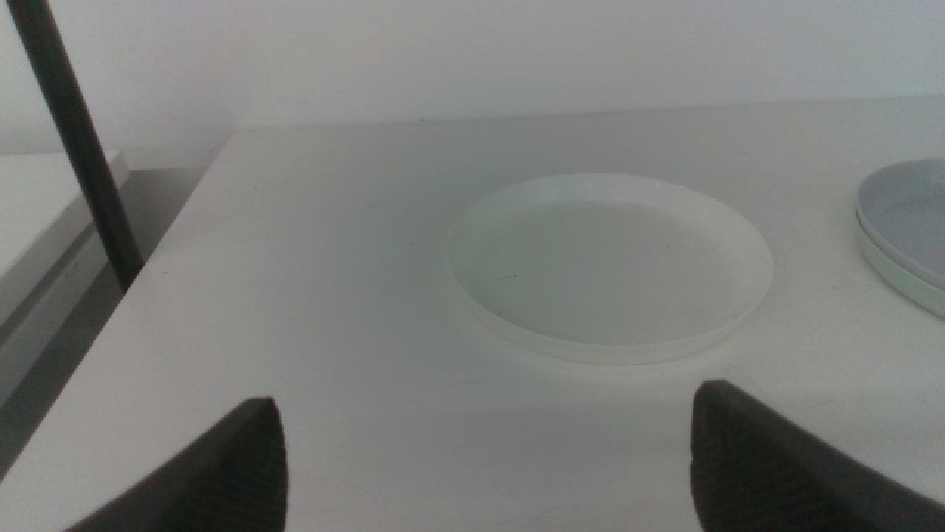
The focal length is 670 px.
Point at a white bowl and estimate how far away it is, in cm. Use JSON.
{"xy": [612, 268], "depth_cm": 40.6}
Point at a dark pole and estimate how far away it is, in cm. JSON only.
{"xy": [115, 250], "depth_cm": 44.6}
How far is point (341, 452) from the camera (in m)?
0.296
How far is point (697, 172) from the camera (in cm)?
51.6
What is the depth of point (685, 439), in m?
0.294
